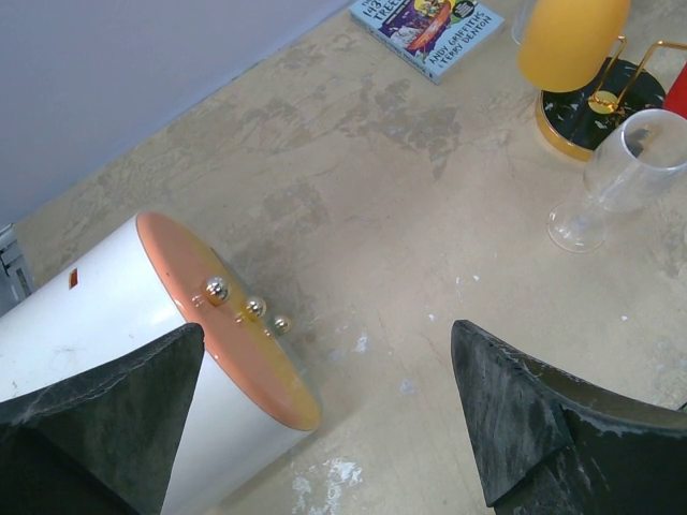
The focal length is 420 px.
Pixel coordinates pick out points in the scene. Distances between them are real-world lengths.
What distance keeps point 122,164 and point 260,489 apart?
0.50 metres

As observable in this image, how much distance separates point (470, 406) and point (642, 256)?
0.47m

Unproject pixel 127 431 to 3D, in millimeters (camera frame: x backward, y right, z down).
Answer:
(-96, -51, 40)

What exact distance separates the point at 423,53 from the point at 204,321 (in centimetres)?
51.2

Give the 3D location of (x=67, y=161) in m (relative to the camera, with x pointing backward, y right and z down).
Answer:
(-0.603, -0.411, -0.146)

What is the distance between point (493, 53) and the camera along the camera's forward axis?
1.972ft

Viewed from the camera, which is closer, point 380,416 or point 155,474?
point 155,474

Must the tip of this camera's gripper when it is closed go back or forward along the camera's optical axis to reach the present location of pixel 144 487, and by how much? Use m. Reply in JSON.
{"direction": "back", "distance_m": 0.045}

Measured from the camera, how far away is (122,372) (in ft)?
0.32

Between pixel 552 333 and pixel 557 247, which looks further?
pixel 557 247

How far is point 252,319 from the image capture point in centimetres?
37.2

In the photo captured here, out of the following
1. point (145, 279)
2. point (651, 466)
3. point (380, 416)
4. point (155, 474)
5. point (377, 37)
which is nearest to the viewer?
point (651, 466)

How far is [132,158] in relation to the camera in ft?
2.06

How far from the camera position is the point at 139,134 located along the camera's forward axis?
63.4 centimetres

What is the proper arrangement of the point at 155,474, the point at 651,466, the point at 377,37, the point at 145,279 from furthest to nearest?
the point at 377,37
the point at 145,279
the point at 155,474
the point at 651,466

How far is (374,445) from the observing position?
17.77 inches

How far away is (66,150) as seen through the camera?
1.939 feet

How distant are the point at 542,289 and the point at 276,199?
0.35m

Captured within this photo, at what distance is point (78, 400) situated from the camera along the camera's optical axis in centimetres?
8.0

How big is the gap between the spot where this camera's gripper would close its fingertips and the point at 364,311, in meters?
0.36

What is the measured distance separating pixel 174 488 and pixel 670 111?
49.8cm

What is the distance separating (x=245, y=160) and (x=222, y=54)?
0.18 m

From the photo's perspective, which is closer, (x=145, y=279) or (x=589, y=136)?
(x=145, y=279)

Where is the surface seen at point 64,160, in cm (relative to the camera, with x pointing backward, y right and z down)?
(-60.2, -41.4, -14.7)

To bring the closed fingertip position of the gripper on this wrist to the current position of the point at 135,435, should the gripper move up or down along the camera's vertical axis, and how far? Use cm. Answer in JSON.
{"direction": "down", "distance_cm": 1.7}

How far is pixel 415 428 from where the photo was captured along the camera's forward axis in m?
0.45

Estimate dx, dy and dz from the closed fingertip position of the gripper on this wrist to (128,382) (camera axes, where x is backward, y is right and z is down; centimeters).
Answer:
(5.2, -4.3, 0.3)
